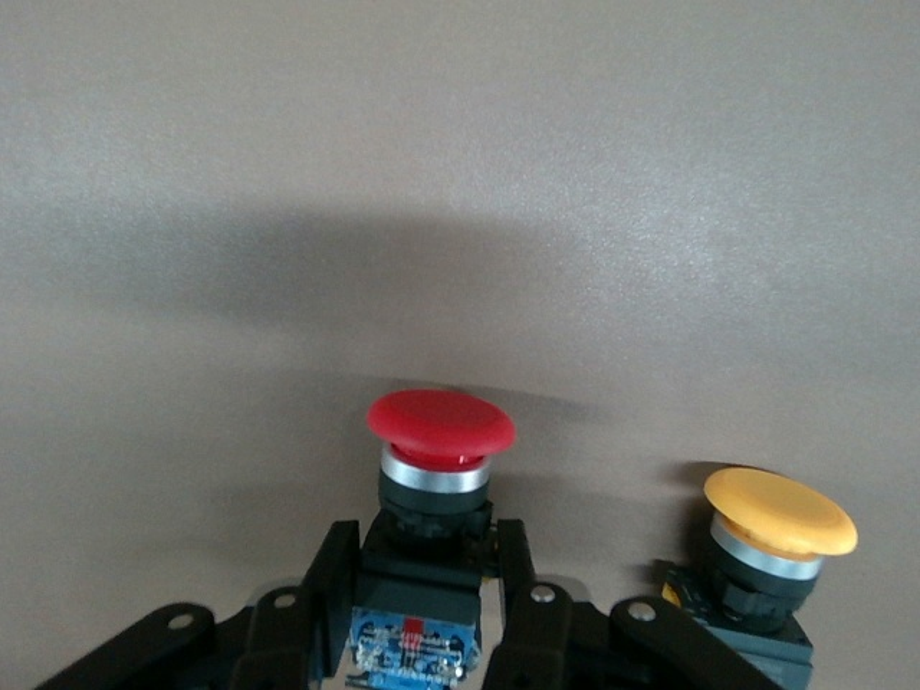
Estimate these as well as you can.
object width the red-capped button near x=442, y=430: 3.6cm.
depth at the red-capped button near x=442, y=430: 13.5cm.
